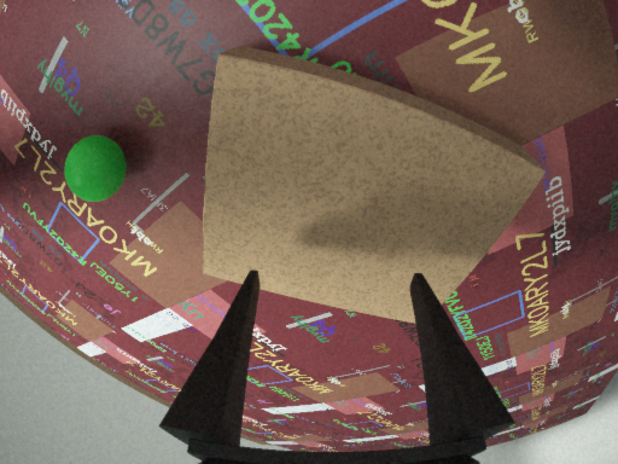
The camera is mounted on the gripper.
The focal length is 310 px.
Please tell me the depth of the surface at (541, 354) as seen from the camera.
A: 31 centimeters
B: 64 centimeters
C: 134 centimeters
A
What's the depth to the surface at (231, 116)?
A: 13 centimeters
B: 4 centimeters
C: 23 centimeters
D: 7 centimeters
A
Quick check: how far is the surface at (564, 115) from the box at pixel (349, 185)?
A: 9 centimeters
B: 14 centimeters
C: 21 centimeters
B
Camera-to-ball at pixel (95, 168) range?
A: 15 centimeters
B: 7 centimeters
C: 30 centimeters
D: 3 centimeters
A
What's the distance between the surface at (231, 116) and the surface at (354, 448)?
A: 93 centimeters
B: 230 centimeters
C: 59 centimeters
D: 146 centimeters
A
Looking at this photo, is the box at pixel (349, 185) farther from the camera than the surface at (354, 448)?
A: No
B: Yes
A
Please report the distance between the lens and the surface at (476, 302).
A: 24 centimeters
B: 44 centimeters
A
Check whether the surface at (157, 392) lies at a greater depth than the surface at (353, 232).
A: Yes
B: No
A
